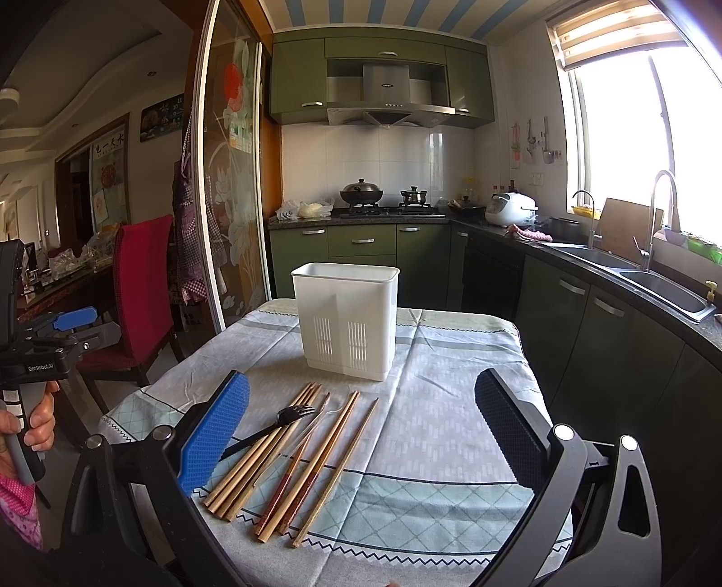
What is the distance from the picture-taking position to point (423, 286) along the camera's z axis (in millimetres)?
2020

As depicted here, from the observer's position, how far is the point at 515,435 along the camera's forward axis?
2.91 inches

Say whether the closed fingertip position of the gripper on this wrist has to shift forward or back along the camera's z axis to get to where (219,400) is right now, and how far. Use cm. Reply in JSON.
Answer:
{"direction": "back", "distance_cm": 4.2}

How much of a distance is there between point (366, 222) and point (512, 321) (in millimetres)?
1127

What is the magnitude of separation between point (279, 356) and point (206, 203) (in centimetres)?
81.6

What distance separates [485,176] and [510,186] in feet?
1.33

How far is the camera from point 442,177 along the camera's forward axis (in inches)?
88.14

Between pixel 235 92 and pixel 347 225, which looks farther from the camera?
pixel 347 225

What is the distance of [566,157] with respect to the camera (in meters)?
1.16

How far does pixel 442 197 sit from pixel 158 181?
2.75m

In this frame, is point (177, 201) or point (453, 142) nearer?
point (177, 201)

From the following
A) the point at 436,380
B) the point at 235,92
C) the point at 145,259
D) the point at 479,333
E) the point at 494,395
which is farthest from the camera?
the point at 235,92

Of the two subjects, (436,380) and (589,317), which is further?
(589,317)

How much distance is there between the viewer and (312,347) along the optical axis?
1.368ft

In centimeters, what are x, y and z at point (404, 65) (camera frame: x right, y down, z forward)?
(35.8, -182.1, 159.2)

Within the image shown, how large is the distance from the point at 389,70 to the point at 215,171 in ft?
5.27

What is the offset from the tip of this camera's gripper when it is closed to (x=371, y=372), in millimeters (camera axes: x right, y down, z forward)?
(17, 72, 267)

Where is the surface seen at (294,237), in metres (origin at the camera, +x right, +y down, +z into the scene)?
(-0.438, -0.411, 1.830)

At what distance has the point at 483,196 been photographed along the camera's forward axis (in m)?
2.09

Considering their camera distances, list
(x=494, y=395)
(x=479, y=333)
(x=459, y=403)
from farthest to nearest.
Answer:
(x=479, y=333) → (x=459, y=403) → (x=494, y=395)

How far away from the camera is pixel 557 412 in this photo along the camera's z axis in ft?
2.60

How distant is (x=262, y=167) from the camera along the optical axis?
1664mm

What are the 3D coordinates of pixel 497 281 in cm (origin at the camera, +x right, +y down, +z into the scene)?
(69.7, -8.4, 127.7)

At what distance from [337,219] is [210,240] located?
101.8 cm

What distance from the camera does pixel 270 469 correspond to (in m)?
0.25

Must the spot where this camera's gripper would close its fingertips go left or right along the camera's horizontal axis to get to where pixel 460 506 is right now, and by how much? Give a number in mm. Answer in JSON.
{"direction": "right", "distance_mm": 98}

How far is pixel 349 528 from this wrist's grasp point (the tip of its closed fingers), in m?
0.18
